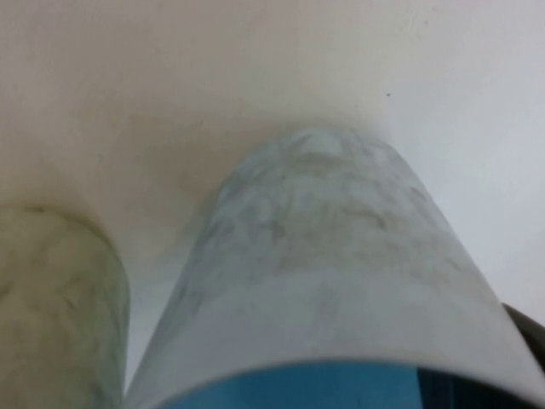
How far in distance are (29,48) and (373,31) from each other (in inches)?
3.44

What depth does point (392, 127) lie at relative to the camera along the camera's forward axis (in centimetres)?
14.6

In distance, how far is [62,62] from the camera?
0.133m

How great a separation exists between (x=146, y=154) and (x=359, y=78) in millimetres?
64

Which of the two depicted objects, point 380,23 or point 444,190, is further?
point 444,190

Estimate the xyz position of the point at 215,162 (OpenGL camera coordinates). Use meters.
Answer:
(-0.017, 0.013, -0.150)

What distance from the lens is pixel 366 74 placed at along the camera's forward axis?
137 mm

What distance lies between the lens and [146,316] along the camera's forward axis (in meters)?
0.183

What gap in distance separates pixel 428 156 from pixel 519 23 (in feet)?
0.136

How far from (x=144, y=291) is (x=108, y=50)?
83 mm

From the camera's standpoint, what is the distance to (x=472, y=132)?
0.148m

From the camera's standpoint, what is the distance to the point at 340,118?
0.143 meters

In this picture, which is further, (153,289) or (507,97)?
(153,289)

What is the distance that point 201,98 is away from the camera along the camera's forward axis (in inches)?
5.46

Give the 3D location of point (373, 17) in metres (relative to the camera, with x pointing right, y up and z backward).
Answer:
(0.025, 0.047, -0.129)

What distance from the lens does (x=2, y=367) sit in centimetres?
10.3

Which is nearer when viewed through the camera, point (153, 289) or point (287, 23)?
point (287, 23)

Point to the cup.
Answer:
(324, 256)
